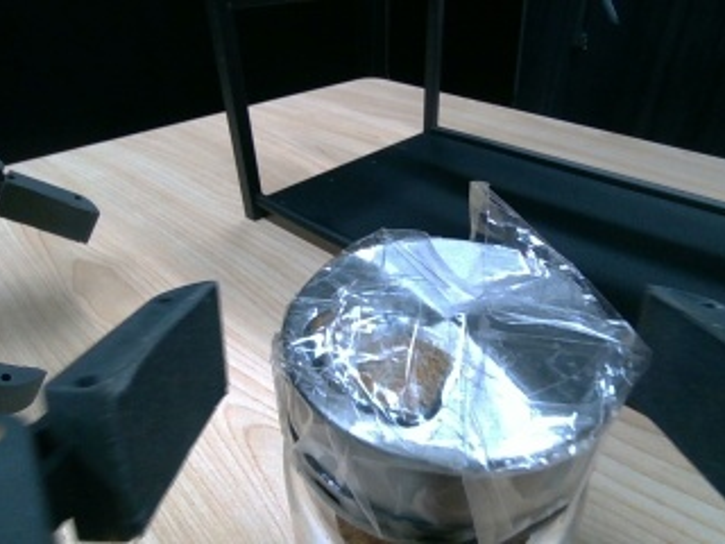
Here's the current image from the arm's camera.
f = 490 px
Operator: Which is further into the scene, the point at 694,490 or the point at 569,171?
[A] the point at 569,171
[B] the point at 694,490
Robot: [A]
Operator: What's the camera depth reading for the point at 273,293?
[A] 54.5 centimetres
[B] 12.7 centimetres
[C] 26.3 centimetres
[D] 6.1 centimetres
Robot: [C]
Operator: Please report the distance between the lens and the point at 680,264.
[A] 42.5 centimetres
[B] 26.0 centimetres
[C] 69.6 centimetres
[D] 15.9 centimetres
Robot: [B]
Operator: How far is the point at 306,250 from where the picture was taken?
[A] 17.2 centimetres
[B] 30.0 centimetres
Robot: [B]
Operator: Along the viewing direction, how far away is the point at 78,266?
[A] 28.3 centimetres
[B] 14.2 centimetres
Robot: [A]
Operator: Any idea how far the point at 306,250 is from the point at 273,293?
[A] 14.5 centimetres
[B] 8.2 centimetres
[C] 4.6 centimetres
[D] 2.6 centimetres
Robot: [C]
